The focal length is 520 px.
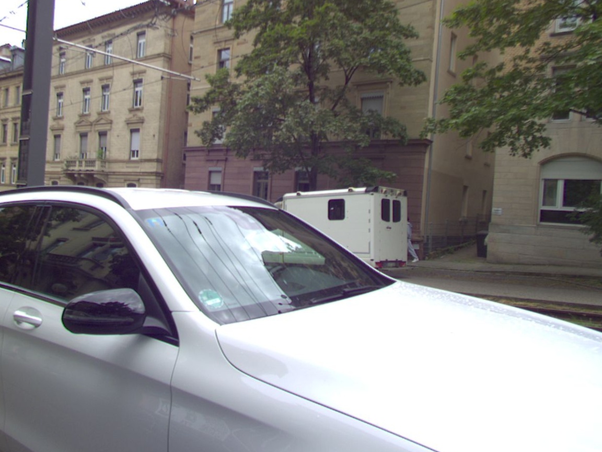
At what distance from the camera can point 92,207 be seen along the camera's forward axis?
3.30m

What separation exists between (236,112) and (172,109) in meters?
12.2

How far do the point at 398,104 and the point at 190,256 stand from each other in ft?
72.1

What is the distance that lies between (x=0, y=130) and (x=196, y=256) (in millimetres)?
49465

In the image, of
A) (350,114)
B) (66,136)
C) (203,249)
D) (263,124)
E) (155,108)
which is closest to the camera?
(203,249)

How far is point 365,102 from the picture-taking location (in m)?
25.2

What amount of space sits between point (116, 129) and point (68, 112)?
21.0 feet

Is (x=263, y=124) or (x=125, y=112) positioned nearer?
(x=263, y=124)

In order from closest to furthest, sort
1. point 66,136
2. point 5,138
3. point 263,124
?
point 263,124
point 66,136
point 5,138

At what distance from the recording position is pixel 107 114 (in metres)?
35.7

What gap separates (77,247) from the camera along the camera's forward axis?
3683 millimetres

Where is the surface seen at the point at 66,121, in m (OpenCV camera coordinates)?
(-18.34, -7.92, 38.45)

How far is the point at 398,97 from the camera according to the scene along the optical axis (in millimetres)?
24169

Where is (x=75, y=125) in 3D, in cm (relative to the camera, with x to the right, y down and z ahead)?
(-1728, -750, 3782)

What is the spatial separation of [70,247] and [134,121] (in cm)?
3233

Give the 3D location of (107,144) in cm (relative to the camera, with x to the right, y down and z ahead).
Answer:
(-1374, -565, 3546)

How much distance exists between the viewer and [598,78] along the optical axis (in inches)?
478

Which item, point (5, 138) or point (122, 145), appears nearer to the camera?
point (122, 145)

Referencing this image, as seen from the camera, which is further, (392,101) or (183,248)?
(392,101)

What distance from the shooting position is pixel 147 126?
33249 mm

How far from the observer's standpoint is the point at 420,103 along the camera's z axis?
23702mm

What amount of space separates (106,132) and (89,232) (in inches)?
1388

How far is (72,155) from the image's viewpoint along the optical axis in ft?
124
